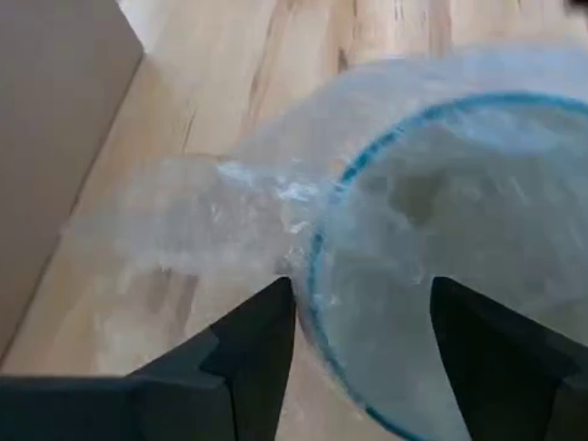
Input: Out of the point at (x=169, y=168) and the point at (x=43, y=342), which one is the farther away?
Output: the point at (x=169, y=168)
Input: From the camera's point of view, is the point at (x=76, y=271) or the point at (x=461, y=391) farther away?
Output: the point at (x=76, y=271)
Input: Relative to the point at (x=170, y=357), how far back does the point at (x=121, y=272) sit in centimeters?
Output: about 16.3 centimeters
